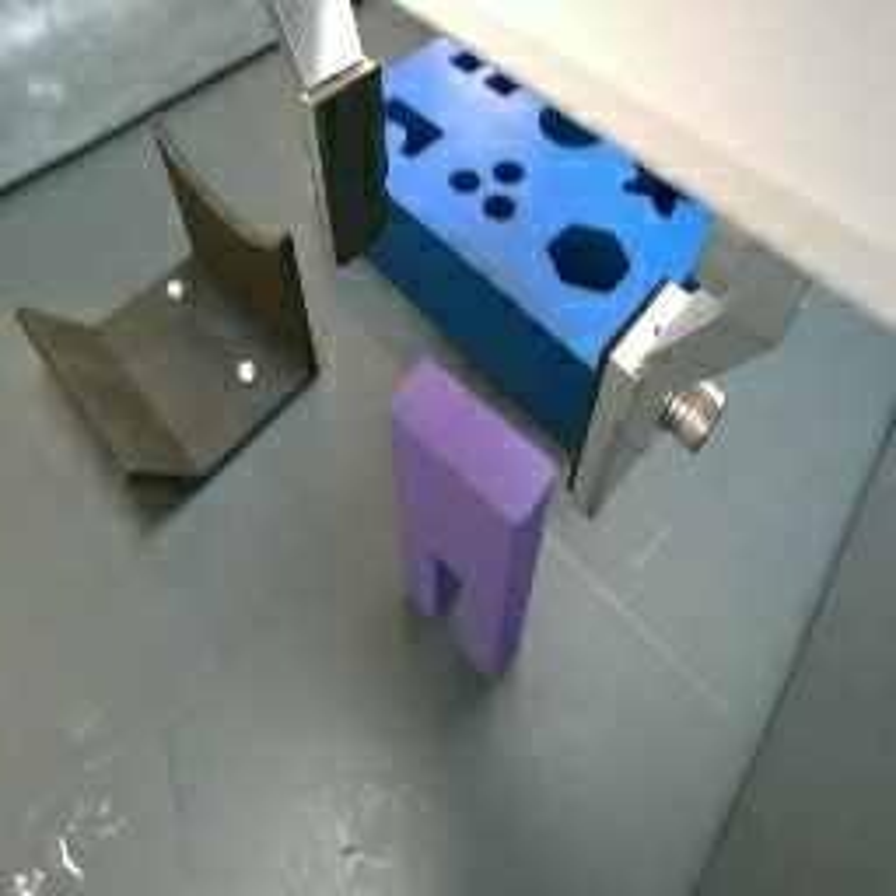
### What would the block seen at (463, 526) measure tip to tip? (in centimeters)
roughly 10.2 cm

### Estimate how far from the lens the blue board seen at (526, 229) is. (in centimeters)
roughly 29.2 cm

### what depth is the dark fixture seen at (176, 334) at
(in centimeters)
roughly 32.0 cm

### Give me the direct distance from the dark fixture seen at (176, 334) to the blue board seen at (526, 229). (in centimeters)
roughly 20.7 cm

